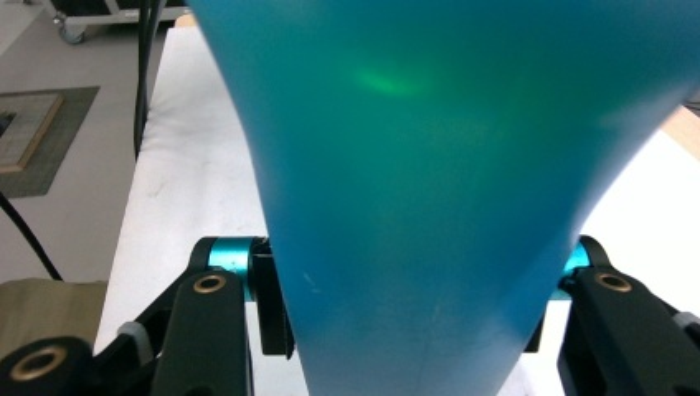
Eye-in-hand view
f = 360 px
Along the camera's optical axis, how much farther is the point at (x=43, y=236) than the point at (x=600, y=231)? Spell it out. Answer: Seventy-seven centimetres
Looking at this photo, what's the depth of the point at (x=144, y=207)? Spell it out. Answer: Twenty-eight centimetres
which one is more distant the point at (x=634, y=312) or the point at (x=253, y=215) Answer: The point at (x=253, y=215)
